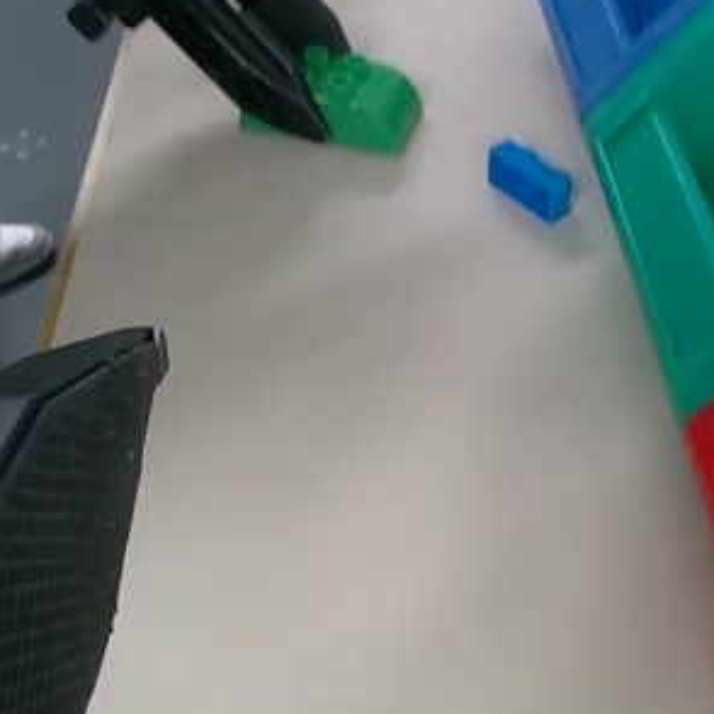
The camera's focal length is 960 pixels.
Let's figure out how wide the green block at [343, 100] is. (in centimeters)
4.0
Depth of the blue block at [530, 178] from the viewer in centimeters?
31.8
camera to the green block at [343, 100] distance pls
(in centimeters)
34.4
